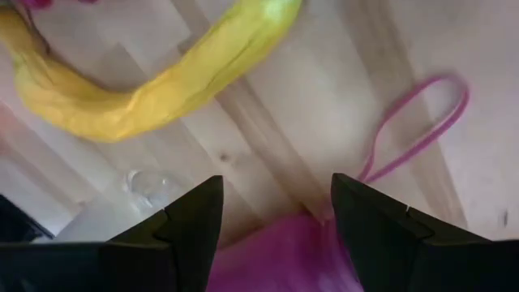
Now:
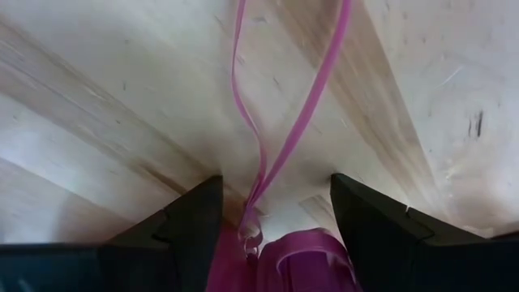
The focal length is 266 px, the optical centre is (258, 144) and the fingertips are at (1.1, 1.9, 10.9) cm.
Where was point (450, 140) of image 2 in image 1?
[486, 219]
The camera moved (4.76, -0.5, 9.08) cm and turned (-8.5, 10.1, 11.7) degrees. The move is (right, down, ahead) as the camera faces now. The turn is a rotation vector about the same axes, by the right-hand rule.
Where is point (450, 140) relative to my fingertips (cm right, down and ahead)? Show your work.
Match in image 1: (486, 219)
Lens distortion: small, but the point shifts too little to triangulate reliably
Estimated depth ≈ 9.4 cm
Right of the camera = (x − centre x) × depth ÷ focal length = (450 − 258) × 9.4 ÷ 266 = 6.8 cm
Down from the camera = (y − centre y) × depth ÷ focal length = (140 − 144) × 9.4 ÷ 266 = -0.1 cm
Offset = (right, down, depth) − fingertips = (6.8, -0.1, 9.4) − (1.1, 1.9, 10.9) = (5.7, -2.0, -1.5) cm
Would closing now pinch that exact spot? no
